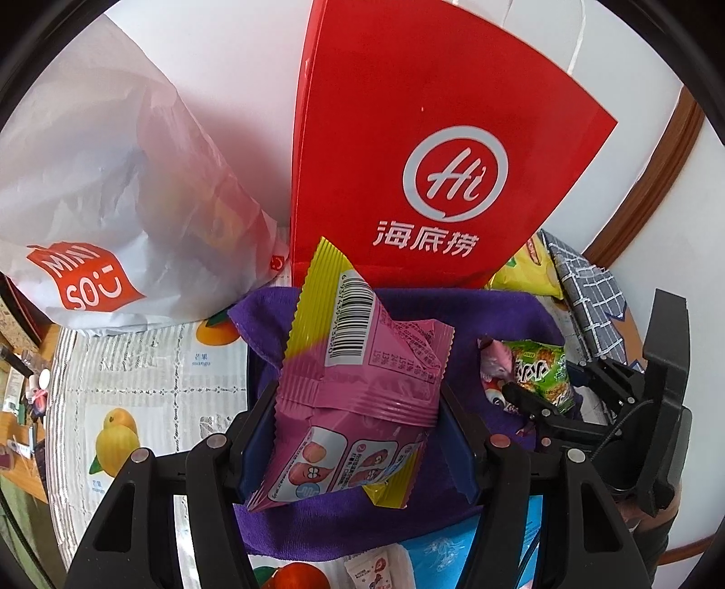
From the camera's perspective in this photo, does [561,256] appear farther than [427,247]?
Yes

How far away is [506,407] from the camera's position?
0.238m

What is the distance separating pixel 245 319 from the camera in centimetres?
20.2

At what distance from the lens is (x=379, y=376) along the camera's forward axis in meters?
0.088

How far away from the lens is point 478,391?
0.253m

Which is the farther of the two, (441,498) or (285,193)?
(285,193)

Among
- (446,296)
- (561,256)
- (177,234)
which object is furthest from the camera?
(561,256)

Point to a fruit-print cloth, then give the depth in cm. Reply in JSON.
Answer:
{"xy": [150, 385], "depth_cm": 18.9}

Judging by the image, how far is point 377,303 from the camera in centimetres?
9.9

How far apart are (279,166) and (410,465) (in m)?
0.288

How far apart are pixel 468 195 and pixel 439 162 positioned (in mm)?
40

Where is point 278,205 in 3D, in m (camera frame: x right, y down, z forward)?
(-0.090, -0.125, 0.292)

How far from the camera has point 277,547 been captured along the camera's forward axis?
0.410 ft

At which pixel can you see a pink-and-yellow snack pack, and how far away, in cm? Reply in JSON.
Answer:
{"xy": [358, 390], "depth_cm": 8.4}

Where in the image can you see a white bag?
(104, 190)

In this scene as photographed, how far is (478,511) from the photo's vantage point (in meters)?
0.159

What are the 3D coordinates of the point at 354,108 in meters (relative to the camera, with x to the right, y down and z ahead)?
(-0.002, -0.114, 0.123)

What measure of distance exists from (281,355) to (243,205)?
0.411ft

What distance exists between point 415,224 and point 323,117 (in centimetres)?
11.2

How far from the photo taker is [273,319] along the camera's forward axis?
228 mm
